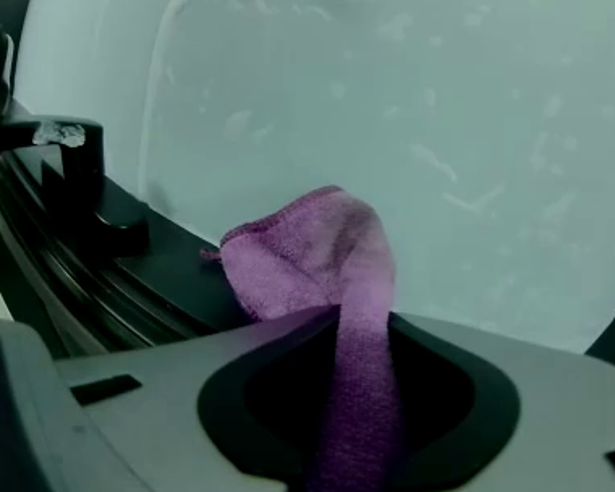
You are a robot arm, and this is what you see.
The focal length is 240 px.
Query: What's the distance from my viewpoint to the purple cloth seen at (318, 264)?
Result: 13 cm
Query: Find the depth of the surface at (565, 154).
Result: 8 cm
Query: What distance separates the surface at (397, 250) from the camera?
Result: 14 cm
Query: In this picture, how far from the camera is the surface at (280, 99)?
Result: 12 cm
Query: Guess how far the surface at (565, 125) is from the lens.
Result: 7 cm
